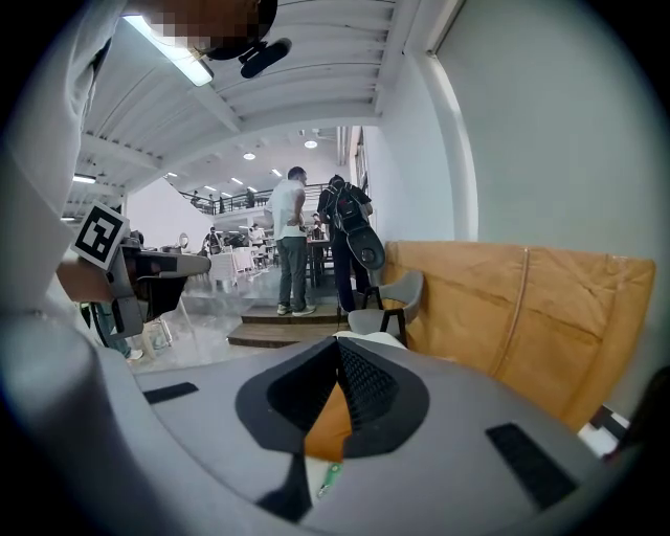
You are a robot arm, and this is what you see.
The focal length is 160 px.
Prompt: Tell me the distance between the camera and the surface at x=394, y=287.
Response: 126 cm

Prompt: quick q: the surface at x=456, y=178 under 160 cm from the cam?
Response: yes

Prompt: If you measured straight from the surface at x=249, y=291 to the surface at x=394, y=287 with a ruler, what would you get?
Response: 242 cm

